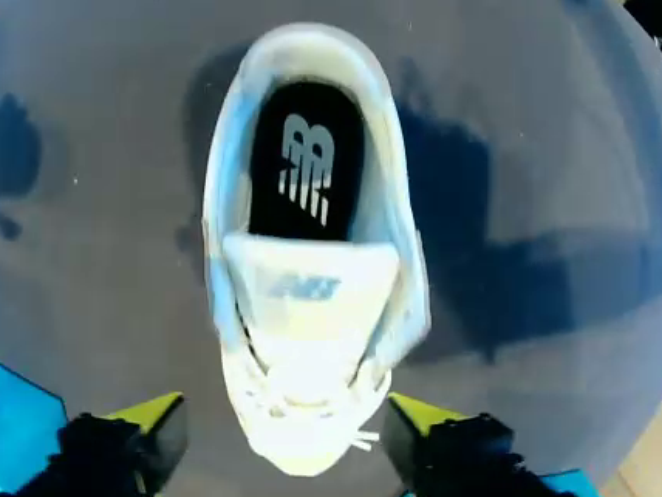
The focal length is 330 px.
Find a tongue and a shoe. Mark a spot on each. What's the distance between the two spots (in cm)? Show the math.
Tongue: at (311, 296), depth ≈ 12.5 cm
Shoe: at (342, 274), depth ≈ 12.1 cm
Difference across the image ≈ 1.4 cm
Depth difference = 12.5 − 12.1 = 0.4 cm
Total distance = √(difference across the image² + depth difference²) = √(1.4² + 0.4²) = 1.5 cm
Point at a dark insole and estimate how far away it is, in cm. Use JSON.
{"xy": [308, 149], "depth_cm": 16.1}
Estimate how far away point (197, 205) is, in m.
0.221
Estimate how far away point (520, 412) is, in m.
0.259
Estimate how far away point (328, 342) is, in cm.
13.6
